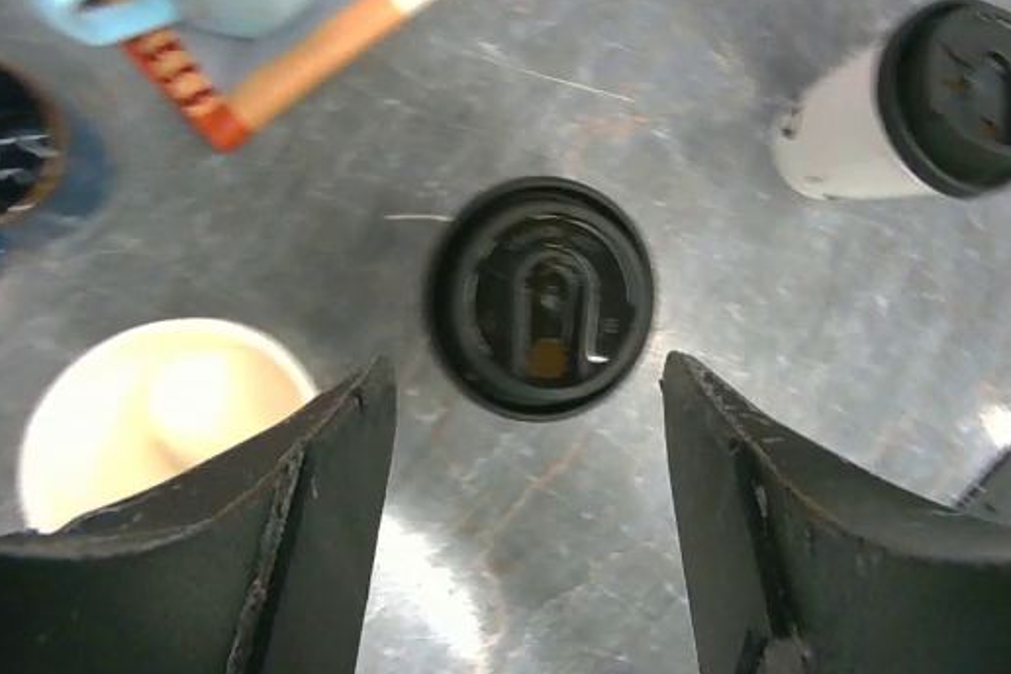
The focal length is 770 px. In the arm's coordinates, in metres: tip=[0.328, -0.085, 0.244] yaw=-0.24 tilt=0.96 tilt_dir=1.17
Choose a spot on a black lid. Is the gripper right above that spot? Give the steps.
Black lid: pixel (539, 290)
Where the gripper would land: (455, 350)
Offset right in the picture ≈ 0.030 m
Offset up in the picture ≈ 0.021 m
Picture right, in the arm's axes = (cos(yaw), sin(yaw)) = (cos(-0.24), sin(-0.24)) = (0.971, -0.238)
Picture up, in the arm's axes = (-sin(yaw), cos(yaw)) = (0.238, 0.971)
Move = offset right × picture right + offset up × picture up = 0.030 × (0.971, -0.238) + 0.021 × (0.238, 0.971) = (0.034, 0.013) m
Goal = tip + move = (0.328, -0.085) + (0.034, 0.013) = (0.362, -0.072) m
Distance to move = √(0.034² + 0.013²) = 0.036 m
Lined up (within 0.02 m)? 0.036 ≥ 0.02, so no
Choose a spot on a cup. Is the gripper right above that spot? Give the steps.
Cup: pixel (945, 112)
Where the gripper would land: (455, 350)
Offset right in the picture ≈ 0.197 m
Offset up in the picture ≈ 0.094 m
Picture right, in the arm's axes = (cos(yaw), sin(yaw)) = (cos(-0.24), sin(-0.24)) = (0.971, -0.238)
Picture up, in the arm's axes = (-sin(yaw), cos(yaw)) = (0.238, 0.971)
Move = offset right × picture right + offset up × picture up = 0.197 × (0.971, -0.238) + 0.094 × (0.238, 0.971) = (0.214, 0.044) m
Goal = tip + move = (0.328, -0.085) + (0.214, 0.044) = (0.542, -0.041) m
Distance to move = √(0.214² + 0.044²) = 0.218 m
Lined up (within 0.02 m)? 0.218 ≥ 0.02, so no
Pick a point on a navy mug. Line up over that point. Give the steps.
Navy mug: pixel (0, 171)
Where the gripper would land: (455, 350)
Offset right in the picture ≈ -0.185 m
Offset up in the picture ≈ 0.075 m
Picture right, in the arm's axes = (cos(yaw), sin(yaw)) = (cos(-0.24), sin(-0.24)) = (0.971, -0.238)
Picture up, in the arm's axes = (-sin(yaw), cos(yaw)) = (0.238, 0.971)
Move = offset right × picture right + offset up × picture up = -0.185 × (0.971, -0.238) + 0.075 × (0.238, 0.971) = (-0.162, 0.117) m
Goal = tip + move = (0.328, -0.085) + (-0.162, 0.117) = (0.166, 0.032) m
Distance to move = √((-0.162)² + 0.117²) = 0.200 m
Lined up before the move (within 0.02 m)? 0.200 ≥ 0.02, so no
